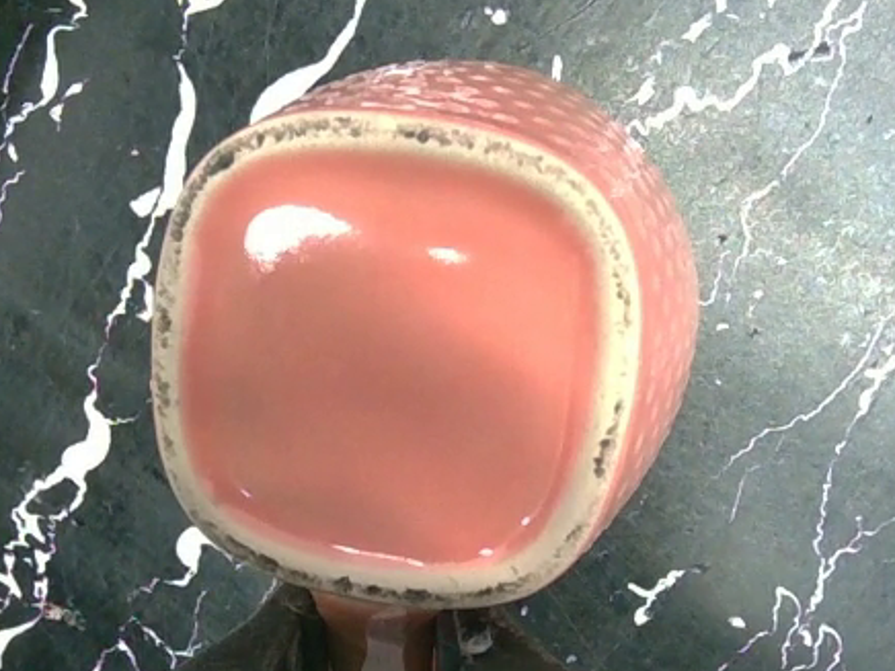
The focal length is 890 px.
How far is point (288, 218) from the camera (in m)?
0.09
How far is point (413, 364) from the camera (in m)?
0.09
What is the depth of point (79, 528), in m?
0.21
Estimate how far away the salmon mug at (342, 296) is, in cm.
8.8
